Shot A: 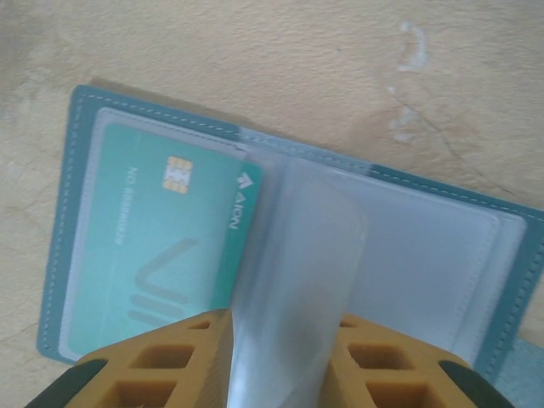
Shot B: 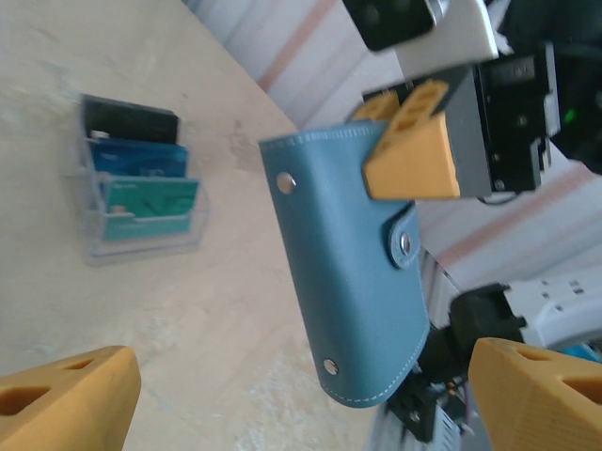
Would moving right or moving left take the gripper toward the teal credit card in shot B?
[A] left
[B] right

[A] left

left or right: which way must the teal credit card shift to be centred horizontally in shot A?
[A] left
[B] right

[B] right

